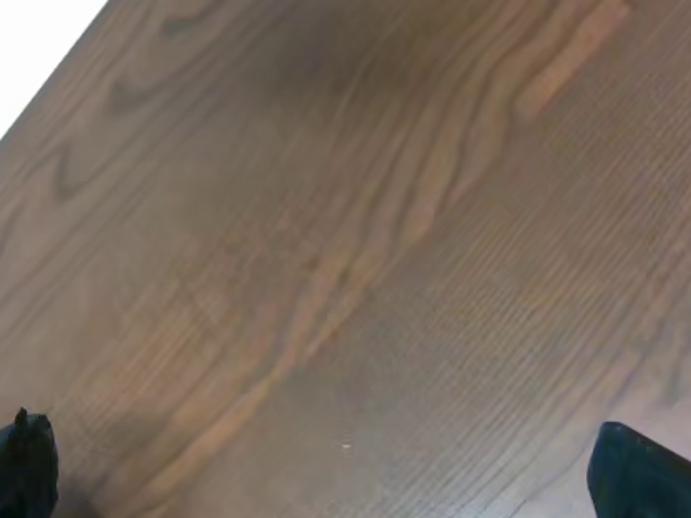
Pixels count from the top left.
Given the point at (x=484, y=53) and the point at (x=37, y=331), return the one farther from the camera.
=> point at (x=37, y=331)
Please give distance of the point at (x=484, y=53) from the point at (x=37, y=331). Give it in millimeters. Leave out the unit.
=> 419
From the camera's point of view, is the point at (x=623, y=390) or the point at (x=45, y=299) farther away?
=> point at (x=45, y=299)
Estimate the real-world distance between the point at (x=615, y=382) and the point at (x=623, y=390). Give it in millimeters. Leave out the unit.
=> 6
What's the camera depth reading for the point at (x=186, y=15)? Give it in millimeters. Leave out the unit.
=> 444
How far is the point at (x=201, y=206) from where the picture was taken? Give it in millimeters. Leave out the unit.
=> 421
